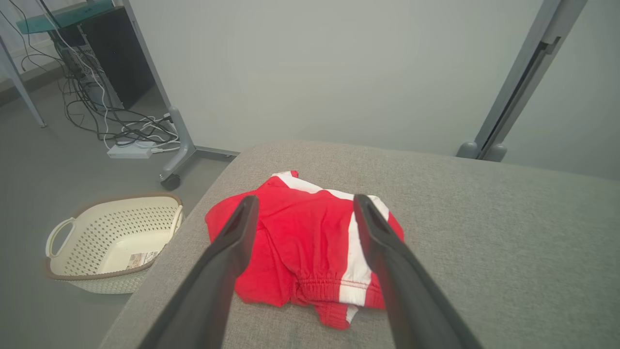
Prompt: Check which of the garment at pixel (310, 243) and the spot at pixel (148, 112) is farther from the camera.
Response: The spot at pixel (148, 112)

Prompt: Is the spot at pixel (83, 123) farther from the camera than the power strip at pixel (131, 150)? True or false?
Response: True

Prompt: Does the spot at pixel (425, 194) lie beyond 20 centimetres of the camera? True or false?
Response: True

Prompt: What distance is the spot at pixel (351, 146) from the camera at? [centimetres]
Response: ~44.2 centimetres

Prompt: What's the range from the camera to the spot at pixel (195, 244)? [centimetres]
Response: ~29.0 centimetres

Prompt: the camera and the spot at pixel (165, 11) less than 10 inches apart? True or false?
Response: False

